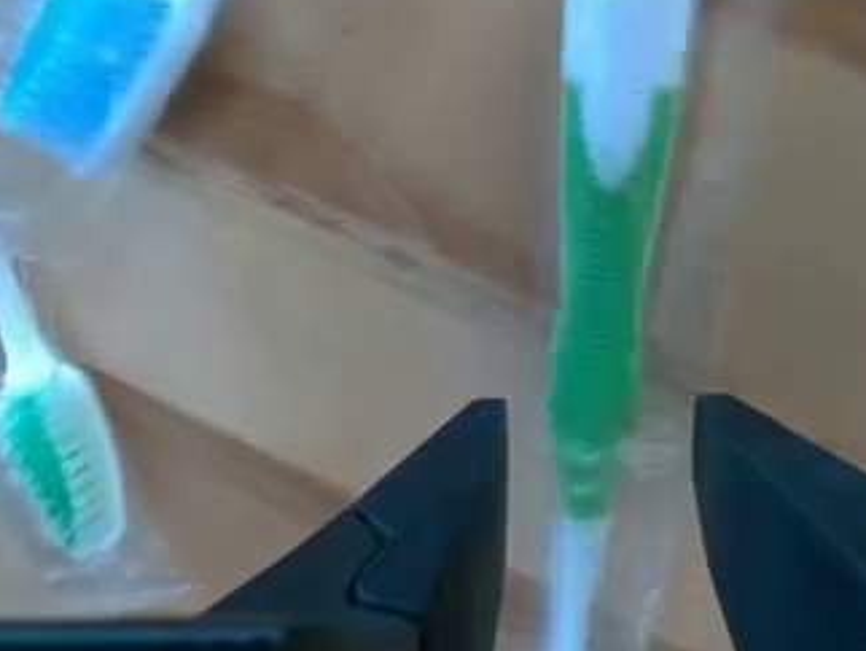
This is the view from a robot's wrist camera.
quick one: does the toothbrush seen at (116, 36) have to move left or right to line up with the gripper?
Right.
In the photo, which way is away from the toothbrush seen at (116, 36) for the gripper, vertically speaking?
Down.
